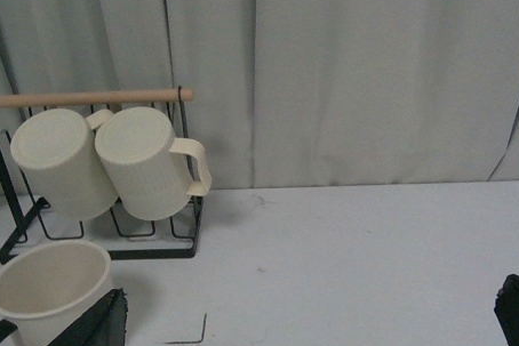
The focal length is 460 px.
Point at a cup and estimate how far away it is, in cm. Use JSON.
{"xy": [140, 150], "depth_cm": 41.9}
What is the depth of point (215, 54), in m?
0.518
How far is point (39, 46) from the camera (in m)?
0.518
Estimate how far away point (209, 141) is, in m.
0.591
